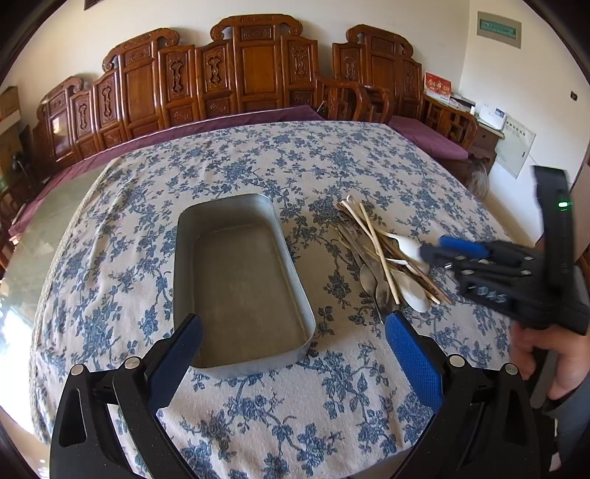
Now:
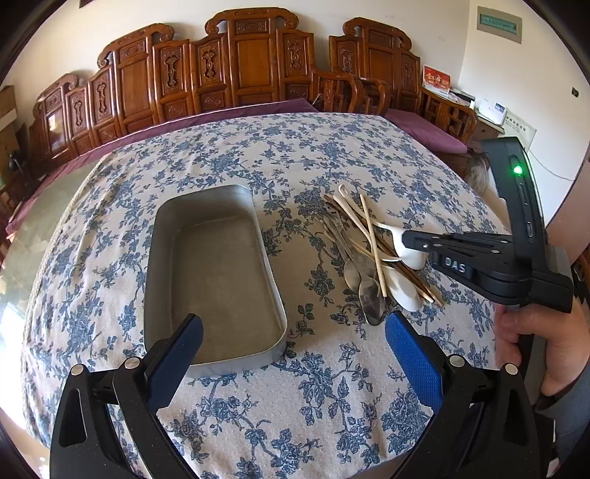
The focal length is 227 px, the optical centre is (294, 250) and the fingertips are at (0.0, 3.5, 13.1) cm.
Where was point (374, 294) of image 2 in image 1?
[387, 297]
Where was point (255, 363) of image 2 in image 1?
[280, 362]
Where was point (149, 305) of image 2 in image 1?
[176, 310]
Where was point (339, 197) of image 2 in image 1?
[350, 205]
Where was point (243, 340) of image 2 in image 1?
[268, 341]
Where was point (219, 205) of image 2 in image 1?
[239, 213]
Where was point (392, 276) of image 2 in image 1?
[403, 280]
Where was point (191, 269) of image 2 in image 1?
[212, 274]
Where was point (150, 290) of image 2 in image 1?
[176, 295]
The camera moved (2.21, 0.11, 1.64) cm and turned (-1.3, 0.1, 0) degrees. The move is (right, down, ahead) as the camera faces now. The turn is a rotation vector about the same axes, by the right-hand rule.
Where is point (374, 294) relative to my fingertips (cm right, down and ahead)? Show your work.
Same point in image 1: (387, 297)
Lens distortion: too large to triangulate
Depth by eye ≈ 23.6 cm
Right of the camera ≈ 8.8 cm
Down from the camera ≈ 4.9 cm
From the fingertips = (right, down, depth) − fingertips = (8.8, 4.9, 23.6) − (0.0, 3.5, 13.1) = (8.8, 1.4, 10.5) cm
Between the fingers? no
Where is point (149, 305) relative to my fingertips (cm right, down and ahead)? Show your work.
Same point in image 1: (176, 310)
Lens distortion: too large to triangulate
Depth by eye ≈ 17.1 cm
Right of the camera ≈ -13.2 cm
Down from the camera ≈ 4.9 cm
From the fingertips = (right, down, depth) − fingertips = (-13.2, 4.9, 17.1) − (0.0, 3.5, 13.1) = (-13.2, 1.4, 4.0) cm
Between the fingers? no
